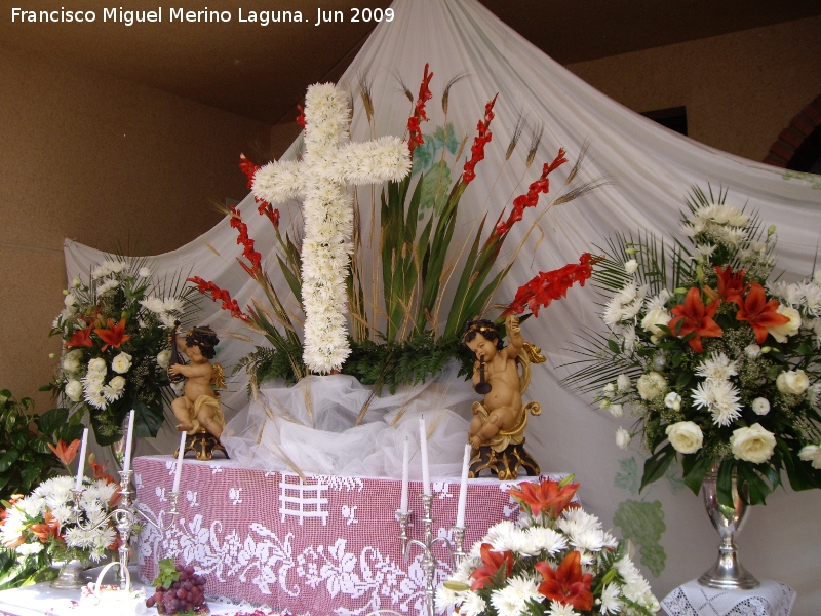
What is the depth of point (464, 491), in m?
1.478
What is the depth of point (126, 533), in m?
2.027
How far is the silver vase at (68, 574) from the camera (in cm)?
228.5
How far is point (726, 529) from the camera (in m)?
1.648
